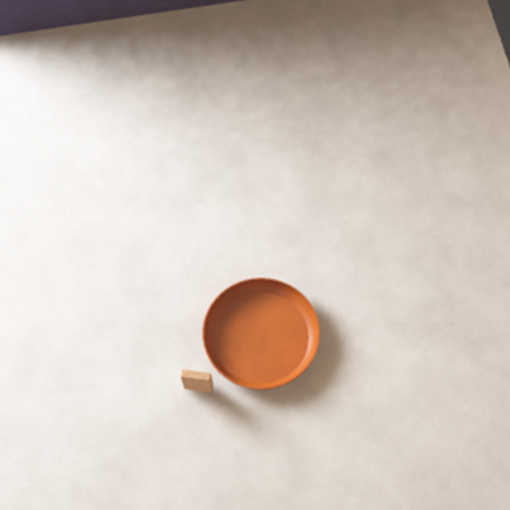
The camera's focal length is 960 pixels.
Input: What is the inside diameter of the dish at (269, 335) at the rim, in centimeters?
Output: 14.3 cm
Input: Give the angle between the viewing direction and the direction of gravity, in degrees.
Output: 25 deg
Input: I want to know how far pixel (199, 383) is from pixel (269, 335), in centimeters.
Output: 11.6 cm
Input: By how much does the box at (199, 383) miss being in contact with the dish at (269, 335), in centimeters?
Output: 1.2 cm
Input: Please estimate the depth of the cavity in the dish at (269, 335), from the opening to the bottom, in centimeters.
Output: 2.0 cm
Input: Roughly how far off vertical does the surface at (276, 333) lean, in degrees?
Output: 90 deg
